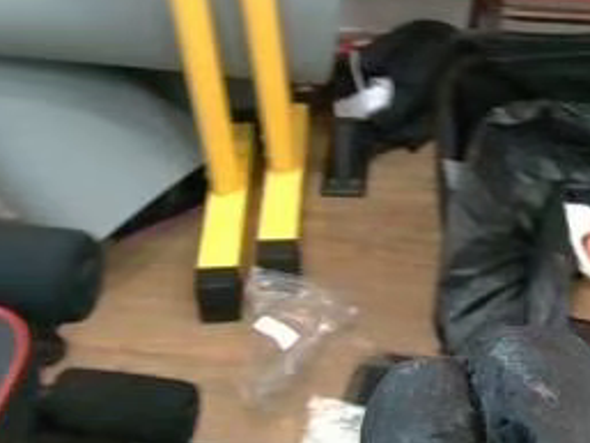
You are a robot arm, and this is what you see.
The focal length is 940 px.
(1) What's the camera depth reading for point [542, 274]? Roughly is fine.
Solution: 84 centimetres, roughly.
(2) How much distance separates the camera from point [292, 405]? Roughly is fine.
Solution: It's 105 centimetres away.
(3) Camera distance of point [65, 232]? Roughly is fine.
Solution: It's roughly 61 centimetres from the lens.
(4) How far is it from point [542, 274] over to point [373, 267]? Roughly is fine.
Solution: Approximately 37 centimetres.
